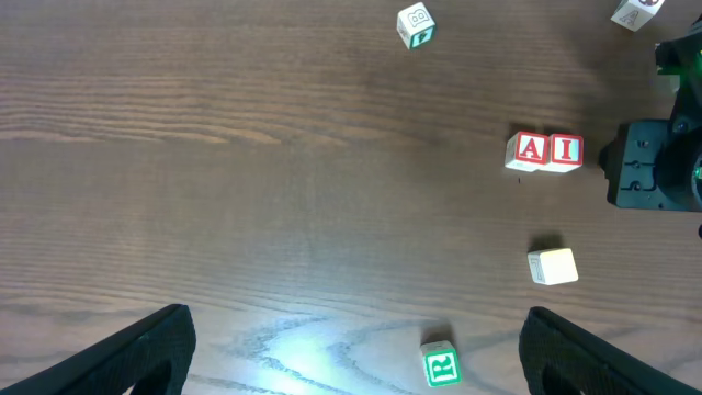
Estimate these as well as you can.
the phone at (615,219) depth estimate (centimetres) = no phone in view
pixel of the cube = (532,150)
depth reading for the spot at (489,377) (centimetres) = 34.5
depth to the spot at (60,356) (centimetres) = 37.3
